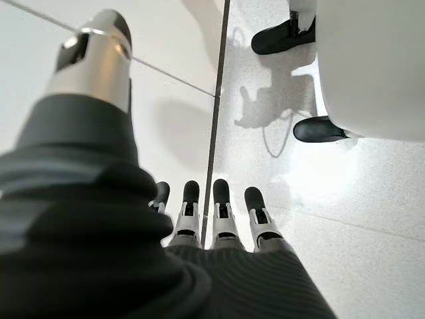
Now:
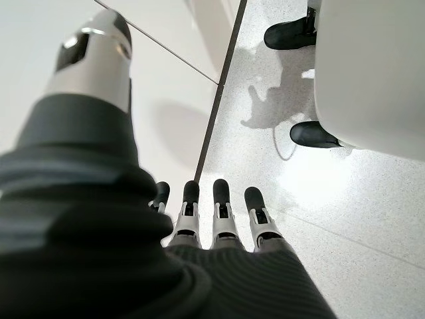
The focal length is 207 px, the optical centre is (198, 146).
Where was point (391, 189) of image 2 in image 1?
[404, 172]
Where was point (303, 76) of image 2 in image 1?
[292, 74]
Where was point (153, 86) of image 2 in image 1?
[154, 109]
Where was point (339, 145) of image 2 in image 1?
[346, 136]
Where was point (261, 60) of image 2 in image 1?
[251, 66]
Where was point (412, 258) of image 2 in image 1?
out of view
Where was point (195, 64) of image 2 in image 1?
[190, 81]
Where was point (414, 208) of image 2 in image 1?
out of view
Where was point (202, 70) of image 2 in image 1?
[197, 85]
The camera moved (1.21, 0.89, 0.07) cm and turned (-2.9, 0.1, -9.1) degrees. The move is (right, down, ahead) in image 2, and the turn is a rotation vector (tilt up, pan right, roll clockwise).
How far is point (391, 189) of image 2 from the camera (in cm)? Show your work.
In image 1: (404, 172)
Lens distortion: too large to triangulate
Depth ~ 51.6 cm
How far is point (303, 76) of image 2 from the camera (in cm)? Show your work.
In image 1: (292, 74)
Lens distortion: small
With the camera's turn undone = (292, 74) rotated by (2.9, -0.1, 9.1) degrees = (304, 78)
Shift in y = 78 - 76 = 2 px, too small to triangulate
Depth ~ 57.9 cm
